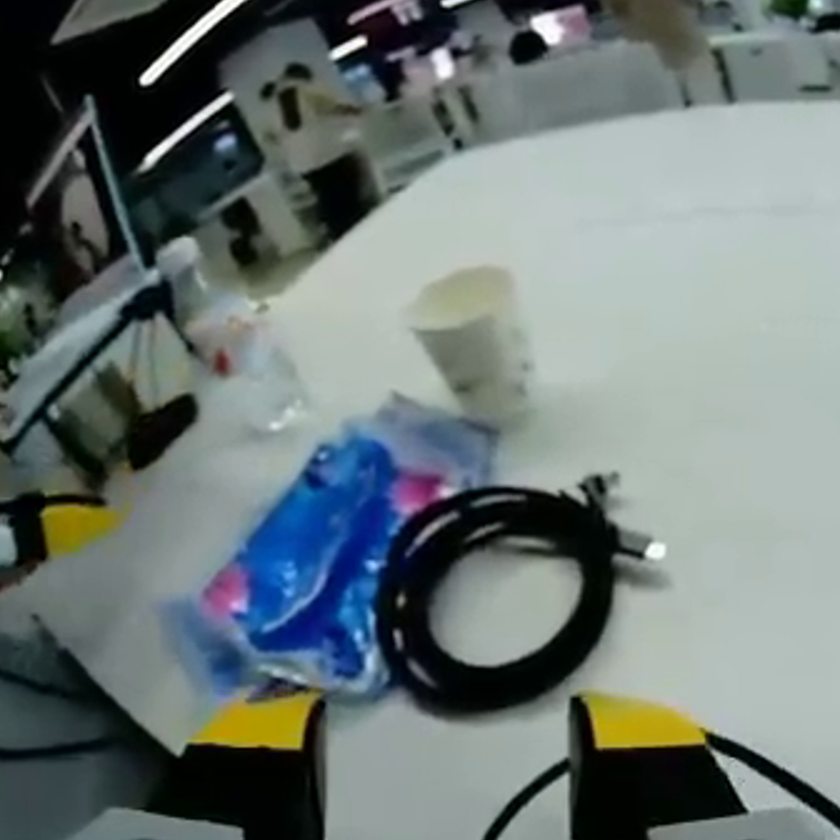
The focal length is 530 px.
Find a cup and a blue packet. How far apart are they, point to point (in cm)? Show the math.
Cup: pixel (463, 316), depth ≈ 27.9 cm
Blue packet: pixel (286, 613), depth ≈ 22.5 cm
Gap in the image plane ≈ 16.8 cm
Depth gap = 27.9 − 22.5 = 5.4 cm
Straight-line distance = √(gap in the image plane² + depth gap²) = √(16.8² + 5.4²) = 17.6 cm
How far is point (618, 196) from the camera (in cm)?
52.1
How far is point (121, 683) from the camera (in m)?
0.286
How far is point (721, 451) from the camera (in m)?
0.234
